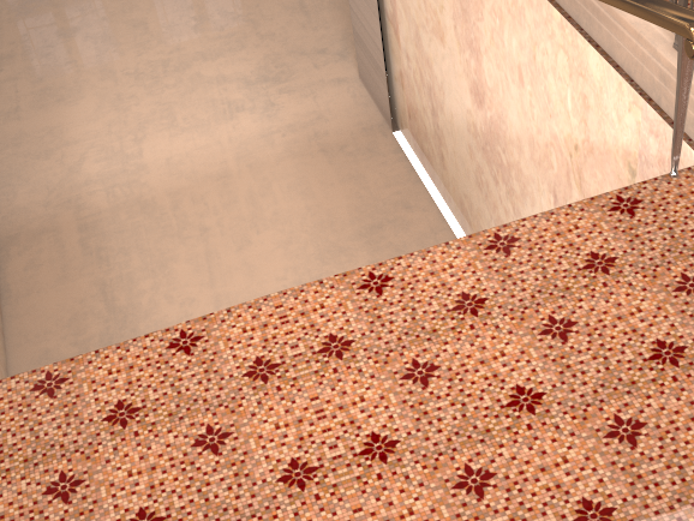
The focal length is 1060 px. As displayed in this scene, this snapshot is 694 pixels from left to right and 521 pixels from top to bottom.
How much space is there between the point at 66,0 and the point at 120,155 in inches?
142

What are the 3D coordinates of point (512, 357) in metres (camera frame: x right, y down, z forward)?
(0.63, 0.37, 4.03)

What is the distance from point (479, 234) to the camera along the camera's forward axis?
4561 mm

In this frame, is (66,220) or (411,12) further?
(66,220)

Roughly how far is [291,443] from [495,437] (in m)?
0.74

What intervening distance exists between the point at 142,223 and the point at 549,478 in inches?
265

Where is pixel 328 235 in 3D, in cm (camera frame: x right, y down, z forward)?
(-16, -21, 927)

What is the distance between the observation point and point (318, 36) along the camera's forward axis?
11758 millimetres

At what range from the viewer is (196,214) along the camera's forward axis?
974cm

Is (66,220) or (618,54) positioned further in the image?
(66,220)

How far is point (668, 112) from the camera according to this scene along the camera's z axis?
5.00 m

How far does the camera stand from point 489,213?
26.8 ft

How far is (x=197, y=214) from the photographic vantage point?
9.73 meters

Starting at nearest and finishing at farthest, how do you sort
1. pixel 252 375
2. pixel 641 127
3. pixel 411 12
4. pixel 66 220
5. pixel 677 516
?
pixel 677 516 → pixel 252 375 → pixel 641 127 → pixel 411 12 → pixel 66 220

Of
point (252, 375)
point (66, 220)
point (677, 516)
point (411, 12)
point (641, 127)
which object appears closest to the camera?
point (677, 516)

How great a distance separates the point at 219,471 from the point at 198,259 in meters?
5.58

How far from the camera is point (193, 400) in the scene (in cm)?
407

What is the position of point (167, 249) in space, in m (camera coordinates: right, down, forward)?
(-1.60, -0.10, 9.42)

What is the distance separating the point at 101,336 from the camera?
870 centimetres

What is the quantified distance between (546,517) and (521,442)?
0.32 m

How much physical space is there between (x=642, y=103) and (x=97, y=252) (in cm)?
574

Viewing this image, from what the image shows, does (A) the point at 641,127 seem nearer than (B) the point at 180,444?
No

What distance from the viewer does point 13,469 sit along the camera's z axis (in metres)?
3.92
